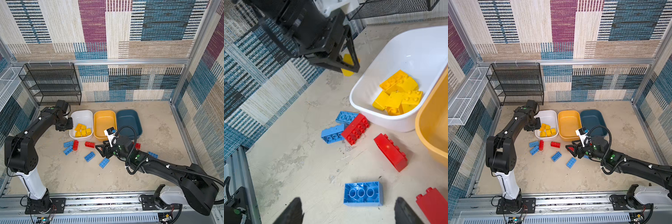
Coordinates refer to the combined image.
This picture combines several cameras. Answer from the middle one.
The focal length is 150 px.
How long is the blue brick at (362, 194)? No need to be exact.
7 cm
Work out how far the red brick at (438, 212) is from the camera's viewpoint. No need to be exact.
19 cm
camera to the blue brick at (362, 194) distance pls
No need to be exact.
26 cm
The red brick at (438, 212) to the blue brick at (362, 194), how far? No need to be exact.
12 cm
